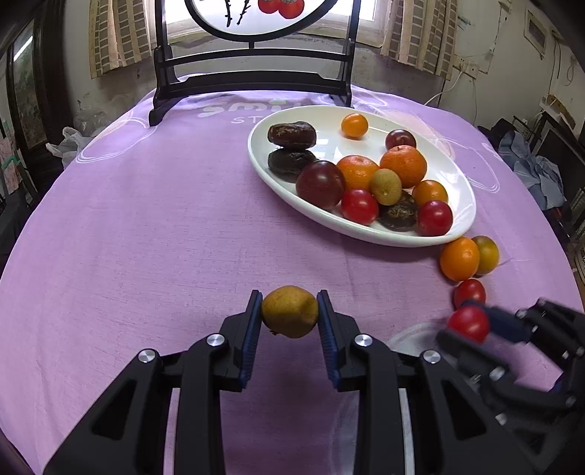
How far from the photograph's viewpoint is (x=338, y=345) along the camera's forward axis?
7.7cm

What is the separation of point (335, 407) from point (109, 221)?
0.794 feet

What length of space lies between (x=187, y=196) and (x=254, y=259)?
97mm

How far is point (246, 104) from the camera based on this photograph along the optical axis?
33.9 centimetres

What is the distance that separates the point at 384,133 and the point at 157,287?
1.100 feet

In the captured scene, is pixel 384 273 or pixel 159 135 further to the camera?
pixel 159 135

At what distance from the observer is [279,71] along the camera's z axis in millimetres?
334

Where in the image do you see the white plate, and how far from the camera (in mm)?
(459, 183), 215 mm

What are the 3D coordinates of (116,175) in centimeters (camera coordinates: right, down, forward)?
(-21.4, -7.7, 21.1)

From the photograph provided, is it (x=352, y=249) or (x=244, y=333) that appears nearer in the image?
(x=244, y=333)

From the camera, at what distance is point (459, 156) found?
0.302m

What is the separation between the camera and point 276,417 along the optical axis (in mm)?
99

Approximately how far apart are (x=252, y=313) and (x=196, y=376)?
0.141 feet

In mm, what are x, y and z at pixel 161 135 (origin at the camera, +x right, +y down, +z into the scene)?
(-192, -152, 273)

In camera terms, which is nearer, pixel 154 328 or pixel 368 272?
pixel 154 328

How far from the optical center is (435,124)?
372 millimetres

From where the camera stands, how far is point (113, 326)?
116 millimetres

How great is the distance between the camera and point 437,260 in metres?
0.174

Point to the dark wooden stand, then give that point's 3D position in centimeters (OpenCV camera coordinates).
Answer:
[254,82], at (-6.7, -28.2, 34.3)
